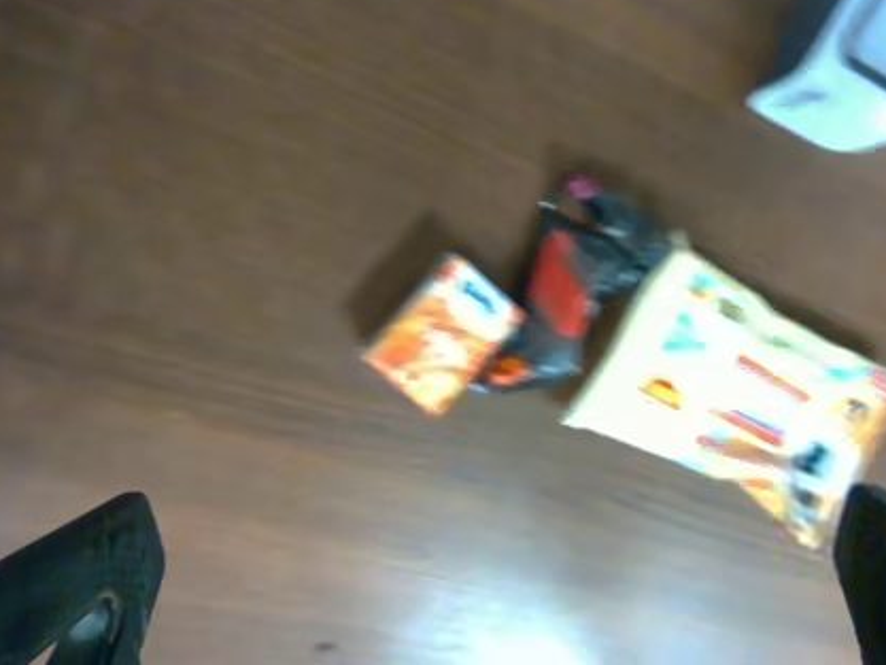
The packet at 736,400 right of the gripper? True or false?

True

How far forward must the end effector still travel before its fingertips draw level with the packet at 736,400, in centimetres?

28.3 centimeters

